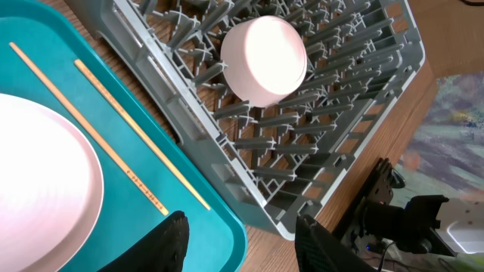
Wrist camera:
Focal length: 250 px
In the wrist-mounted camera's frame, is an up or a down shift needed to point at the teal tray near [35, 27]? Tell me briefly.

Up from the camera's view.

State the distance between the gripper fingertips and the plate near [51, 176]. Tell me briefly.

approx 0.247 metres

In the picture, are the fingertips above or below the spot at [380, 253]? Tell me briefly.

In the picture, the fingertips are above the spot at [380, 253].

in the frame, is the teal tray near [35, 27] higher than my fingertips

Yes.

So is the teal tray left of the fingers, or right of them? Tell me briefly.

Left, as far as I can tell.

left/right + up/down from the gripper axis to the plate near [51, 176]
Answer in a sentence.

Move 0.195 metres to the left and 0.073 metres down.

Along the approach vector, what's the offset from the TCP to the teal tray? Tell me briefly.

0.201 metres.

